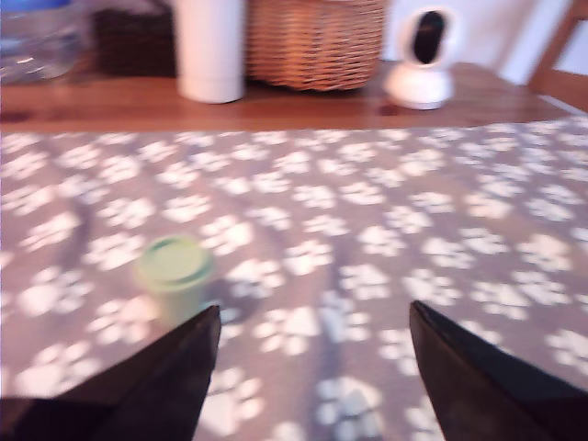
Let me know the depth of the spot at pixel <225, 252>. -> approximately 272 mm
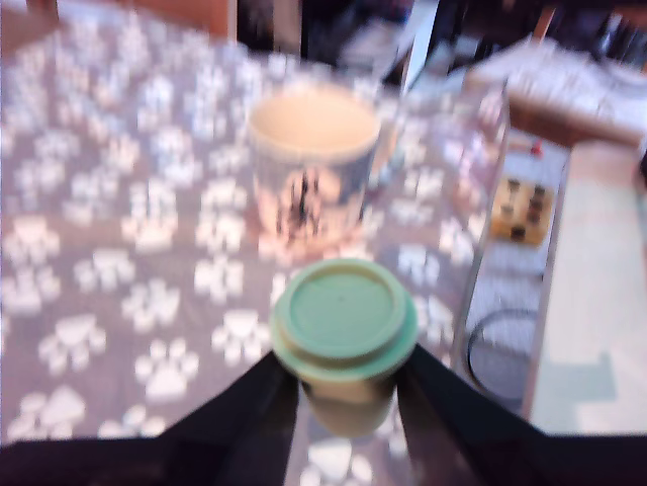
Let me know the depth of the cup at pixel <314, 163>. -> approximately 257 mm
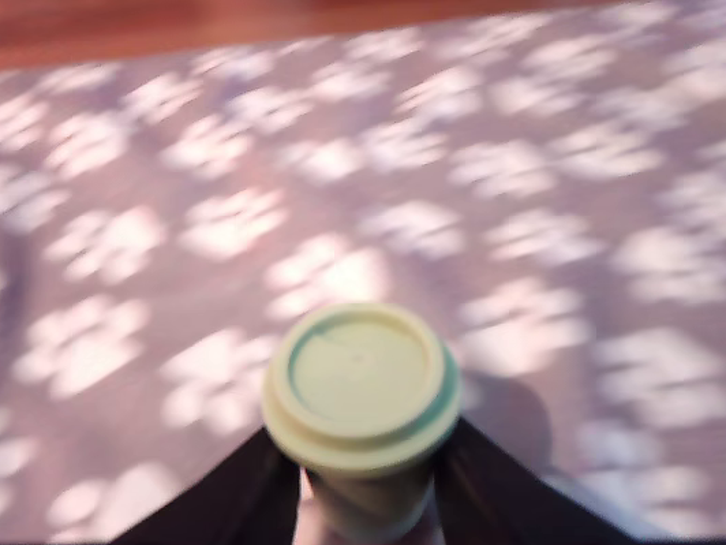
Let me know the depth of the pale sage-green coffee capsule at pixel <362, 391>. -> approximately 101 mm
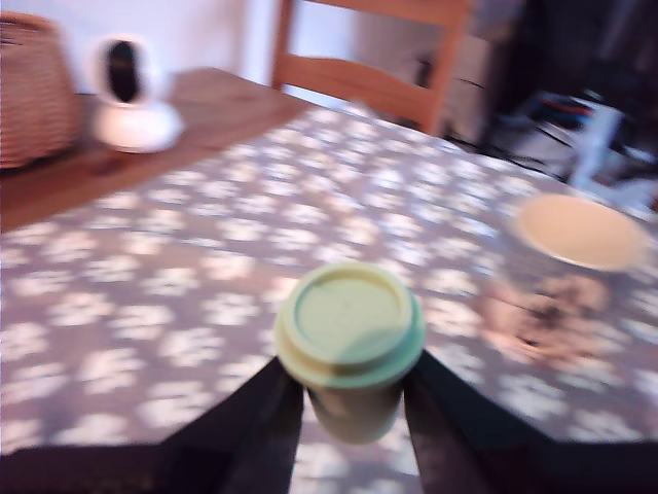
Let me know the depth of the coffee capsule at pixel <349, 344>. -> approximately 98 mm
